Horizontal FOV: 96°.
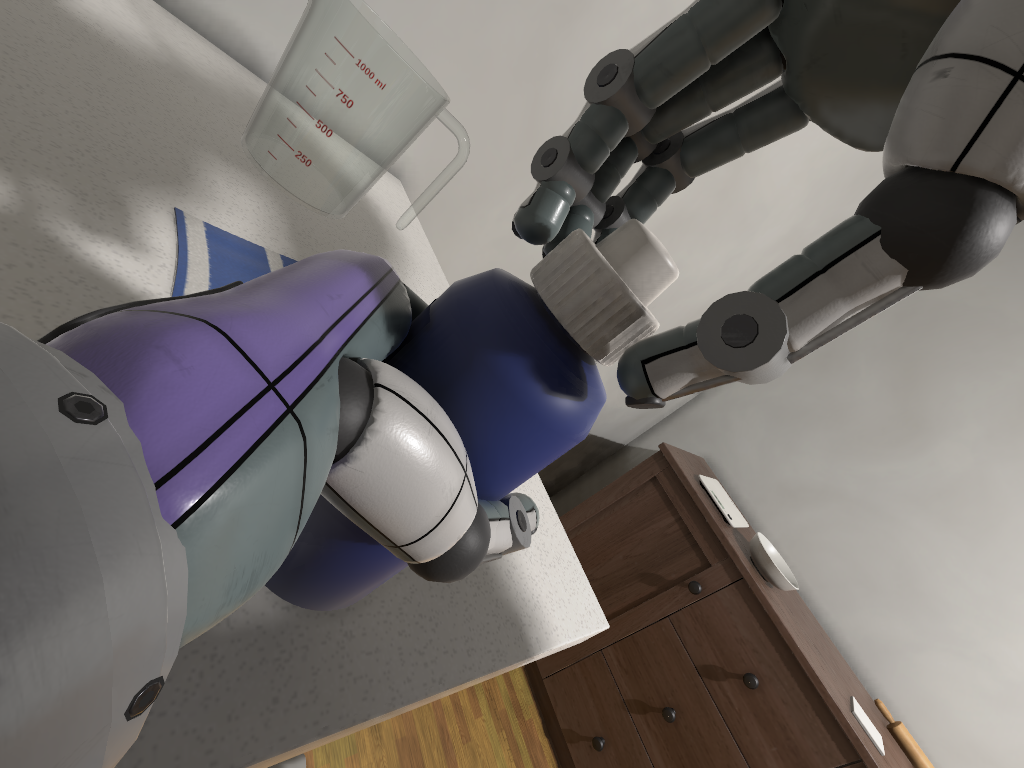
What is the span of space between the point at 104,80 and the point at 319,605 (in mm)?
377

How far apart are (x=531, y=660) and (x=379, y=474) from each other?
0.827ft

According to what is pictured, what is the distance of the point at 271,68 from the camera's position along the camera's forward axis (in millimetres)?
515

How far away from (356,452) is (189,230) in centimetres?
27.0

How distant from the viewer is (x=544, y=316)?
0.122m

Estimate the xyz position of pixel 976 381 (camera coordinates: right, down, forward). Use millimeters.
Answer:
(1323, -7, 1322)

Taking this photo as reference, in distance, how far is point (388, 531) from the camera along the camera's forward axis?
97 mm

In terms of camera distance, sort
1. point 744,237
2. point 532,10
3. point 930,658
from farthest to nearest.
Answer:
1. point 930,658
2. point 744,237
3. point 532,10

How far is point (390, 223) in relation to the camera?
1.743 ft

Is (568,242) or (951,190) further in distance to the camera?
(568,242)

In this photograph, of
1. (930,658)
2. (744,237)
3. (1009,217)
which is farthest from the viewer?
(930,658)

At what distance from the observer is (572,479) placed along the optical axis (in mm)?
1988

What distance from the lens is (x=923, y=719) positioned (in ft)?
4.033

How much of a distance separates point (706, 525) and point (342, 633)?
1267 millimetres

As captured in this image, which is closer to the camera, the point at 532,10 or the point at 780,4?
the point at 780,4

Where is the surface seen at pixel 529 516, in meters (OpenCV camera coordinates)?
(0.006, 0.046, 0.162)

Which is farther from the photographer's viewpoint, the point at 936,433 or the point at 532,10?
the point at 936,433

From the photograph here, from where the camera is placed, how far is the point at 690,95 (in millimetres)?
136

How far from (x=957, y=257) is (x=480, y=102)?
670 mm

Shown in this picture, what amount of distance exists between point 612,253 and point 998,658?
1764 millimetres

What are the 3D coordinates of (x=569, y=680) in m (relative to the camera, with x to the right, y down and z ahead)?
(0.173, 0.892, 1.396)

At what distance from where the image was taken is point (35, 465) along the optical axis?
37 millimetres

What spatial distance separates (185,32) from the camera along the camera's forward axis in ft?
1.470
